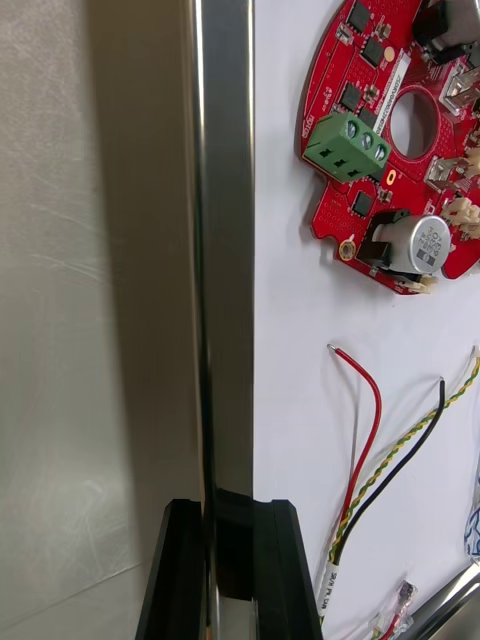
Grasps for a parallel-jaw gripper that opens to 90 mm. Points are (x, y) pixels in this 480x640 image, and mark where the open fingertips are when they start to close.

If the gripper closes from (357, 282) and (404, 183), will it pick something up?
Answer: Yes

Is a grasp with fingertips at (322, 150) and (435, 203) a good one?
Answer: No

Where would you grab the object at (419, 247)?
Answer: [[385, 303], [406, 173]]

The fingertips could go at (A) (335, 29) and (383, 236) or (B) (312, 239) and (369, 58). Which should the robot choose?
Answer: B

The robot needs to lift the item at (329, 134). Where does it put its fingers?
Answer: [[315, 207], [368, 93]]

